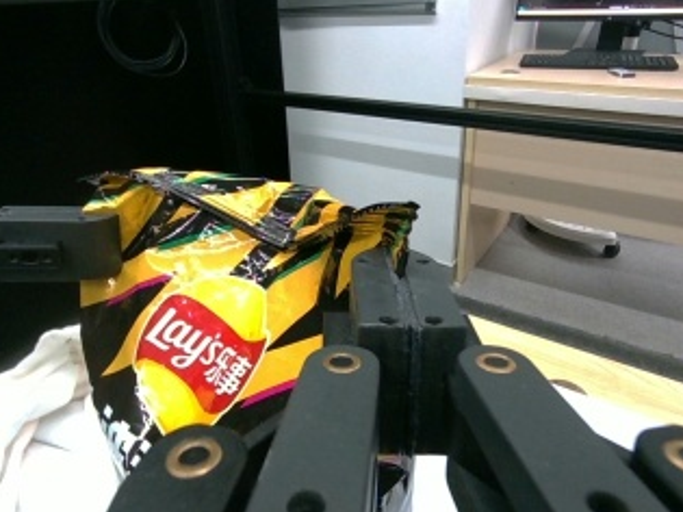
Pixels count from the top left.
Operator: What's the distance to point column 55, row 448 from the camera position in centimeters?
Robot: 44.6
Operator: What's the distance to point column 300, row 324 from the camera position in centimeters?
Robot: 14.4
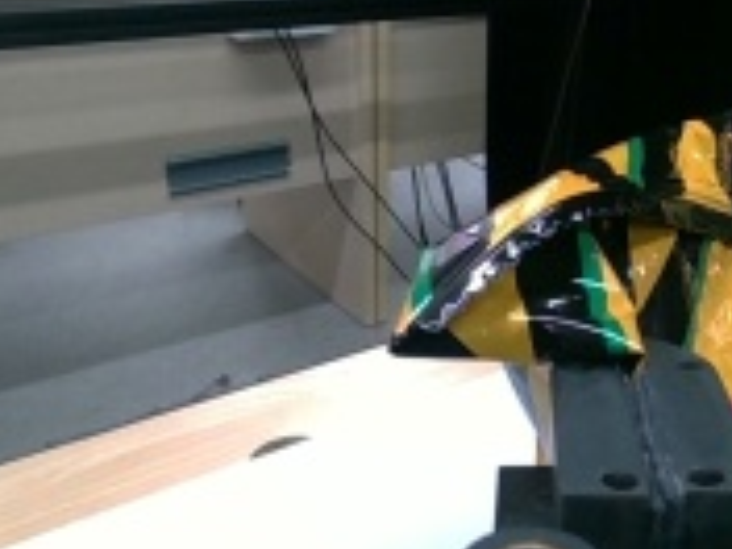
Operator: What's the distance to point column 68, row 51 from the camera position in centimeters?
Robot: 139.6
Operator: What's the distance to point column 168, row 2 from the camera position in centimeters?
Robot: 111.5
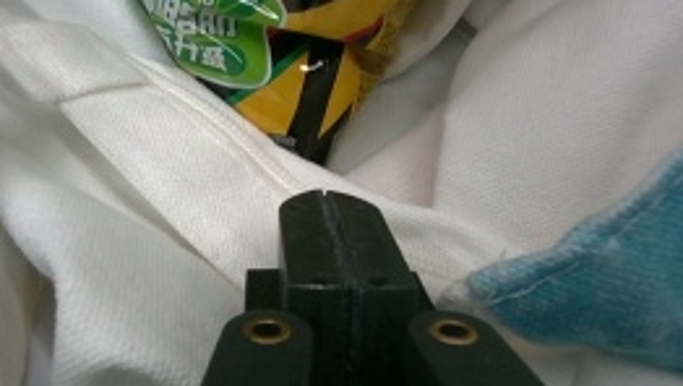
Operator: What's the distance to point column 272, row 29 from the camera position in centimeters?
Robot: 13.2
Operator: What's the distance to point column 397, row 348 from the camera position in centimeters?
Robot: 7.8
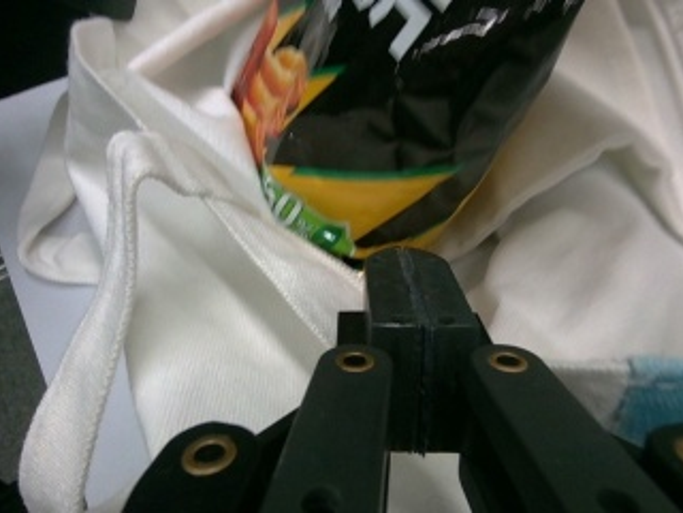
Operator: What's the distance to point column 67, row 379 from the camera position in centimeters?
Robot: 10.0
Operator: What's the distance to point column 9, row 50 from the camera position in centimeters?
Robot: 104.5
